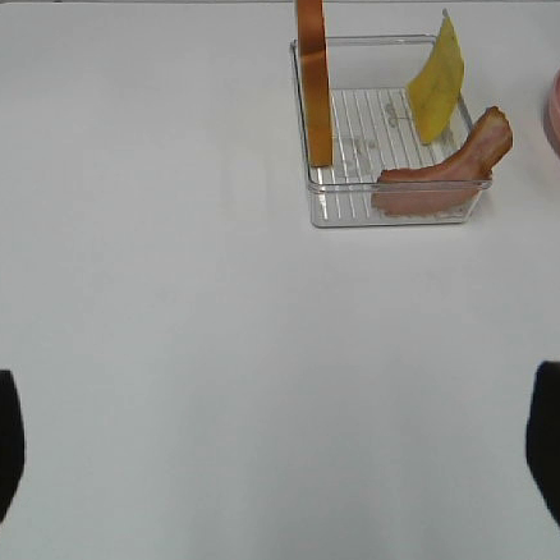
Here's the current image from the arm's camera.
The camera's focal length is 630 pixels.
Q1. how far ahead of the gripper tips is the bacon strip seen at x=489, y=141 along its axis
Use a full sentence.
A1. Depth-wise, along the approach, the bacon strip seen at x=489, y=141 lies in front of the fingers by 344 mm.

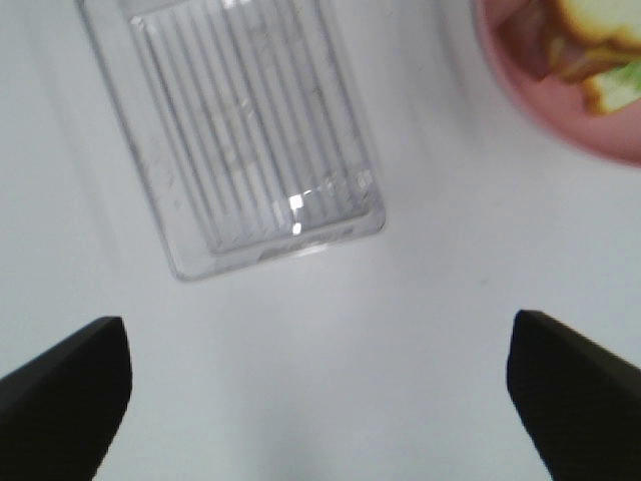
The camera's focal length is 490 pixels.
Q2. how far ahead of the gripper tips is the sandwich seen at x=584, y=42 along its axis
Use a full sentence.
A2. Depth-wise, along the approach, the sandwich seen at x=584, y=42 lies in front of the fingers by 174 mm.

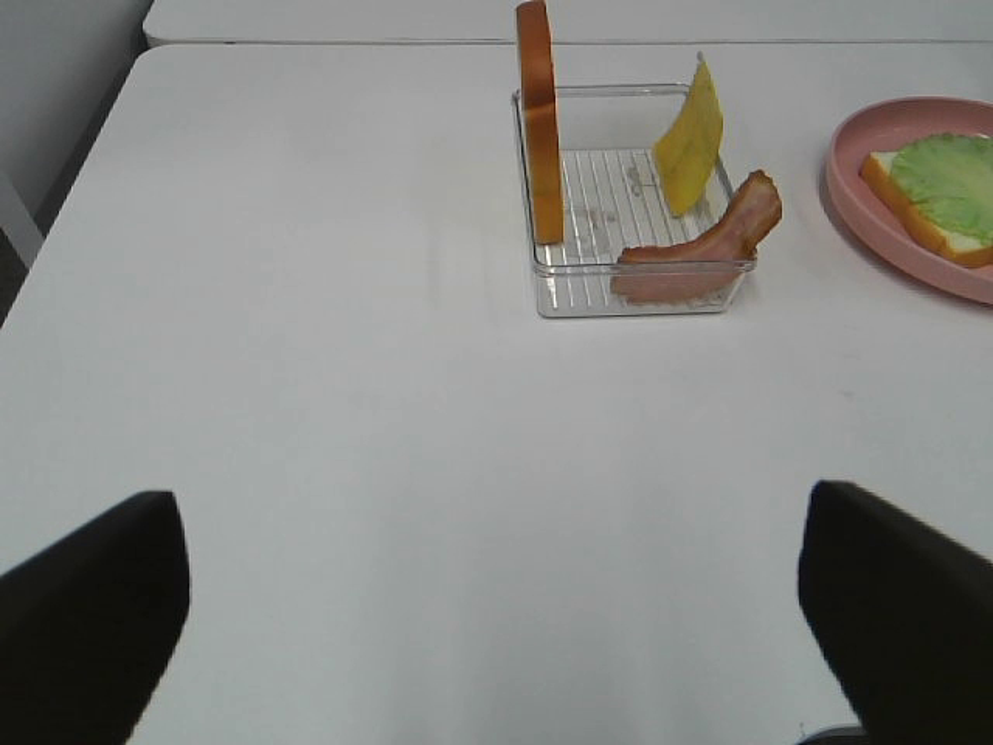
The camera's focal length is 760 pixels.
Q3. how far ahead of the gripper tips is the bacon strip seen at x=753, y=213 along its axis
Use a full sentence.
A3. Depth-wise, along the approach, the bacon strip seen at x=753, y=213 lies in front of the fingers by 344 mm.

